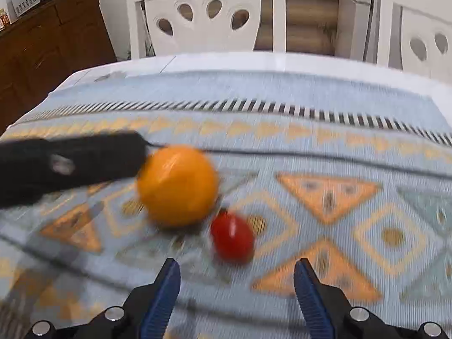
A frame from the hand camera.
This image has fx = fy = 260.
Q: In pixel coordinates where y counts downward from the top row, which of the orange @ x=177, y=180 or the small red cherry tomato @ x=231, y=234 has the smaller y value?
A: The orange
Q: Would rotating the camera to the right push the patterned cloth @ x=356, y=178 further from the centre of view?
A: No
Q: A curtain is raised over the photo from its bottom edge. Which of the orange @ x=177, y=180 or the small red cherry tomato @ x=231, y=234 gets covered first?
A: The small red cherry tomato
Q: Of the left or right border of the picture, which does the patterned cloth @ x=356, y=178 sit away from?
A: Left
